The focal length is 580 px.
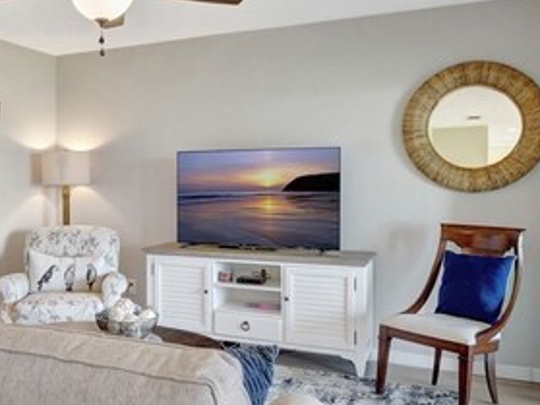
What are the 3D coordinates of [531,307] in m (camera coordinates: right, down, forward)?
(1.55, 0.64, 4.09)

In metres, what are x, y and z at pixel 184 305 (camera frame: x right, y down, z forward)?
(-0.63, 0.73, 4.16)

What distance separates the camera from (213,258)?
4082 millimetres

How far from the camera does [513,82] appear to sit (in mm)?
4027

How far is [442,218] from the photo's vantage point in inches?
165

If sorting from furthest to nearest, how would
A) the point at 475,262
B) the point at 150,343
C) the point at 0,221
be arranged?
1. the point at 0,221
2. the point at 475,262
3. the point at 150,343

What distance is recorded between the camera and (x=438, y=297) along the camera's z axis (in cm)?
384

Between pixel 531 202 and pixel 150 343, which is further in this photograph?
pixel 531 202

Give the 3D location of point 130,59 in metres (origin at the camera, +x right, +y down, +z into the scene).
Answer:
(-1.18, -1.21, 4.77)

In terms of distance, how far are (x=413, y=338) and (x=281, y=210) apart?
4.26ft

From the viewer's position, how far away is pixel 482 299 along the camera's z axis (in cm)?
355

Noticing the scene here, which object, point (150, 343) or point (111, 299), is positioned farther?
point (111, 299)

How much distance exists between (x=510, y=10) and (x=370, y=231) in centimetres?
162

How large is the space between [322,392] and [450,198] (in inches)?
61.1

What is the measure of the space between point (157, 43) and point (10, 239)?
2.00 meters

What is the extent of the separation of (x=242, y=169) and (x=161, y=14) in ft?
4.08

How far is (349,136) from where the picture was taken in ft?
14.2

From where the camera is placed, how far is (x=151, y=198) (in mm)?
4788

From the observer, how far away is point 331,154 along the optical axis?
164 inches

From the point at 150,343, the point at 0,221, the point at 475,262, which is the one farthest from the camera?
the point at 0,221

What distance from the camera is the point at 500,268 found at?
3.55 m

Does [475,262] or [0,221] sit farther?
[0,221]

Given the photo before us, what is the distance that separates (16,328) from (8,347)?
0.24 feet
